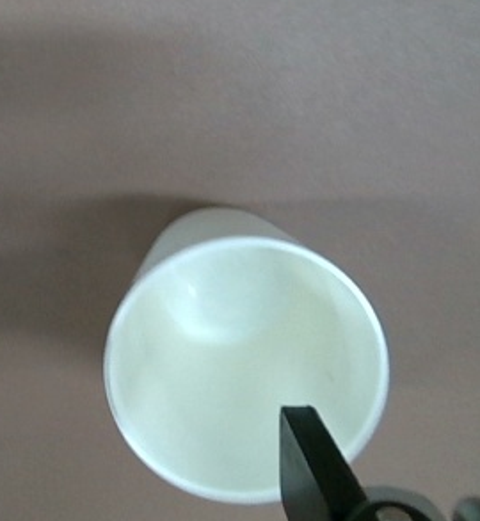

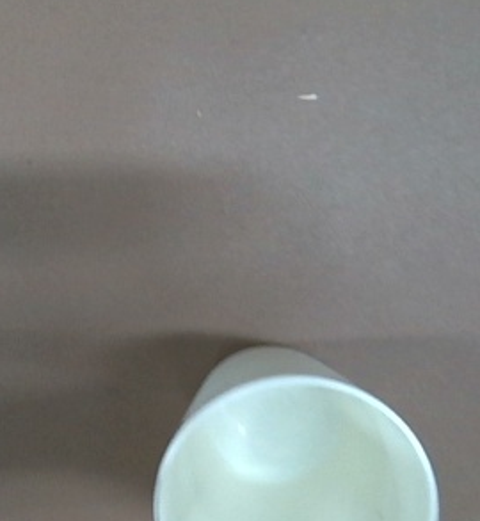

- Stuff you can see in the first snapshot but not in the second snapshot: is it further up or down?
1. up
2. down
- 2.
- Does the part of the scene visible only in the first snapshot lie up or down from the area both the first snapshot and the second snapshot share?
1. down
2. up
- 1.
